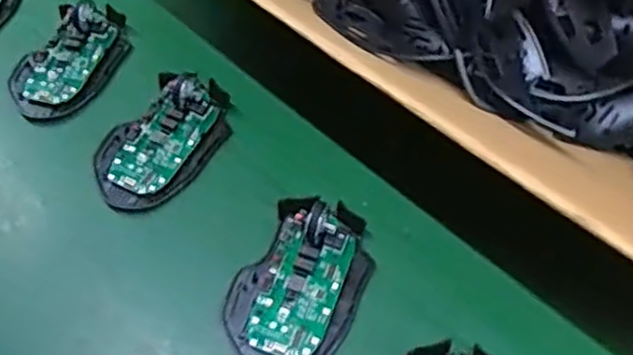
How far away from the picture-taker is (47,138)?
49.7 cm

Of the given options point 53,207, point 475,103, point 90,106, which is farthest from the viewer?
point 90,106

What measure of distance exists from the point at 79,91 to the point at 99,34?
0.188 ft

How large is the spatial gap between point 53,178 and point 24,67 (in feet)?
0.367

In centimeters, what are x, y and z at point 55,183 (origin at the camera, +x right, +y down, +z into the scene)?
(-18.0, 0.4, 46.7)

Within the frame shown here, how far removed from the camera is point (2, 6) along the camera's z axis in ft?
1.861

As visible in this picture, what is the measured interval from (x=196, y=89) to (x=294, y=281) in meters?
0.167

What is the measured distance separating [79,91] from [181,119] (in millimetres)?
89

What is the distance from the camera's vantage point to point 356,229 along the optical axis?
17.29 inches

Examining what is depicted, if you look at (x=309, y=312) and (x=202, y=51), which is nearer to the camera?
(x=309, y=312)

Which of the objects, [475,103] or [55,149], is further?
[55,149]

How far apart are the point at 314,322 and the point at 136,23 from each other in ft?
0.974

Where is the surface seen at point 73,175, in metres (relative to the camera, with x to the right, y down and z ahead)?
(-0.168, -0.002, 0.468)

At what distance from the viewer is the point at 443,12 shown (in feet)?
1.296

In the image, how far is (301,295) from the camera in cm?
40.9

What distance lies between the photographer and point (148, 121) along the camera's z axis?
0.488 m

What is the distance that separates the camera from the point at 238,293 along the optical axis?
0.416m

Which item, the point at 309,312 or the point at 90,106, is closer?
the point at 309,312

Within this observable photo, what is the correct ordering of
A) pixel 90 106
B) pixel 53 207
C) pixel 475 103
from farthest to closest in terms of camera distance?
pixel 90 106
pixel 53 207
pixel 475 103

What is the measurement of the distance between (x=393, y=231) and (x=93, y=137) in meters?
0.223

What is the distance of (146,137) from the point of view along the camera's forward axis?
0.482 metres

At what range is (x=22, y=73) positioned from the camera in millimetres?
521

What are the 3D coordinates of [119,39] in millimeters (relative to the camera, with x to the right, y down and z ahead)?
(-159, -111, 544)
